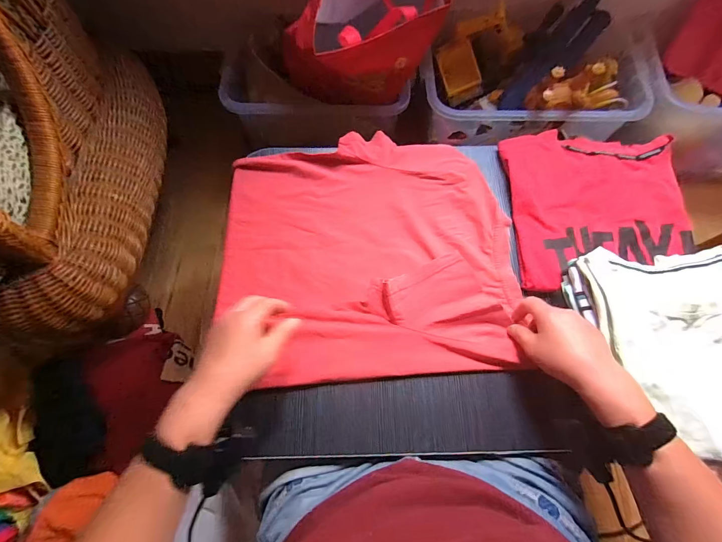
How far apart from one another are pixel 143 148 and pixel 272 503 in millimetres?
657

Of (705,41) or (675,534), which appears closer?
(675,534)

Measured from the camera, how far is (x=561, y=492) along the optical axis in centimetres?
41.6

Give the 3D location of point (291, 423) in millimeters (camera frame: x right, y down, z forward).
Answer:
(-89, 197, 443)

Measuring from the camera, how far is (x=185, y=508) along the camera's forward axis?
34.5cm

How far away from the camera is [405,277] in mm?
512

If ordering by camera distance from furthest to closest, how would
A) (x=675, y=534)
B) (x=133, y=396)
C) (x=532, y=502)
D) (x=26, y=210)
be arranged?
(x=133, y=396)
(x=26, y=210)
(x=532, y=502)
(x=675, y=534)

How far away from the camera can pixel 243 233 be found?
53.5 cm

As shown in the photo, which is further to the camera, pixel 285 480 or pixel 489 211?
pixel 489 211

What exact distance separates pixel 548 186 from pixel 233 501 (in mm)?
740

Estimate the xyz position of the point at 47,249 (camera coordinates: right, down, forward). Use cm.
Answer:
(-46.8, -3.2, 51.4)

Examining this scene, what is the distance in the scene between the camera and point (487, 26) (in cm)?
77.5

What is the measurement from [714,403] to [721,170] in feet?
2.96

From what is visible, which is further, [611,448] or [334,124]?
[334,124]

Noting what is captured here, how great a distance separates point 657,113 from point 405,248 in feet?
3.03

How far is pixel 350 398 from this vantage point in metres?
0.46

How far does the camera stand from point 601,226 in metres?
0.54

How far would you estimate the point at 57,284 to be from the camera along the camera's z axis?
51.7 cm

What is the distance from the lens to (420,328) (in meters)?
0.48

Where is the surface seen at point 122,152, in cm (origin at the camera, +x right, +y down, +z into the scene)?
(-44.2, -22.1, 63.7)

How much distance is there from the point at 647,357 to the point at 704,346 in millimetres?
73

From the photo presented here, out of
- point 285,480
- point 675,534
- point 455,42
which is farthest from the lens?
point 455,42

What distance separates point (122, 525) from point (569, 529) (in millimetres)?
459
